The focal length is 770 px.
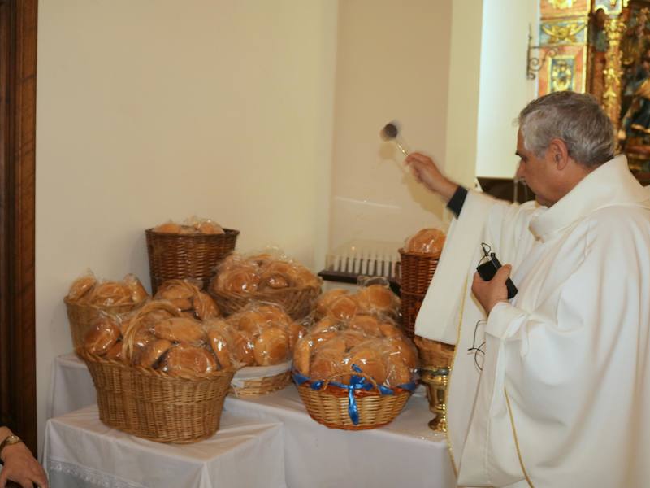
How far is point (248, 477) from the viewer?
2.94 metres

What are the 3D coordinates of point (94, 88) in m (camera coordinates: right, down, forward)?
(-1.13, -0.76, 3.81)

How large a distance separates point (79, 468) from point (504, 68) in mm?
7008

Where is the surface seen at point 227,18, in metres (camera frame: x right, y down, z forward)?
(-0.59, -1.37, 4.71)

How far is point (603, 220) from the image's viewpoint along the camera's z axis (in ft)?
7.32

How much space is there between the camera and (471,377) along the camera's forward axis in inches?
114

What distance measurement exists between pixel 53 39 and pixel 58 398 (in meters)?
1.66

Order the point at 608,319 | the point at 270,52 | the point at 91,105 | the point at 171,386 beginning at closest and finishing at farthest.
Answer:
the point at 608,319
the point at 171,386
the point at 91,105
the point at 270,52

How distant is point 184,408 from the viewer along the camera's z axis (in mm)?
2846

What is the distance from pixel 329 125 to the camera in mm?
5828

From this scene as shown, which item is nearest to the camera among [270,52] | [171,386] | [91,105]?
[171,386]

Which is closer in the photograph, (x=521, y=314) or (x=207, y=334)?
(x=521, y=314)

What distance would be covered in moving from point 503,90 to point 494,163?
0.84 m

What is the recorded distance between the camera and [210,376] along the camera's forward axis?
281cm

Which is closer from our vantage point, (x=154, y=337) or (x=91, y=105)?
(x=154, y=337)

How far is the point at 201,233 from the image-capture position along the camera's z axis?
3989mm

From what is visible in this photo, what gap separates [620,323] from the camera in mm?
2169

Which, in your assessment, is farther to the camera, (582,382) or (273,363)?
(273,363)

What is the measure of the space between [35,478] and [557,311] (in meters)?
1.72

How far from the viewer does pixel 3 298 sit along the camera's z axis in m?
3.48

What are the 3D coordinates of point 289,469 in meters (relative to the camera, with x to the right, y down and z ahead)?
(-0.14, 0.92, 3.15)

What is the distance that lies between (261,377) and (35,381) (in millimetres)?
1119

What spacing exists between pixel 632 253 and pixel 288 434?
1.58 meters
